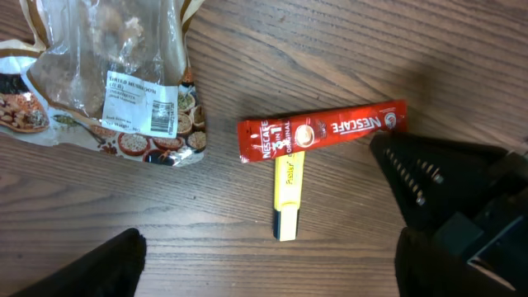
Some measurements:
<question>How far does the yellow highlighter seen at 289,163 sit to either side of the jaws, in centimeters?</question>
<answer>right by 2.2</answer>
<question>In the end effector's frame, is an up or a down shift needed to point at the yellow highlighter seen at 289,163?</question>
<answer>down</answer>
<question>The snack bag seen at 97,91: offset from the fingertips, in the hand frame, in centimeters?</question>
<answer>left by 10.6, up by 3.1, forward by 9.8</answer>
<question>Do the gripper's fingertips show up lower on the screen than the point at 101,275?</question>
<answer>no</answer>
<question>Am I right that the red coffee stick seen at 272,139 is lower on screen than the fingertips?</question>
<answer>no</answer>
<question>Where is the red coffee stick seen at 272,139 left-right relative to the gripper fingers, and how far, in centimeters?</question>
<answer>right by 0.7</answer>
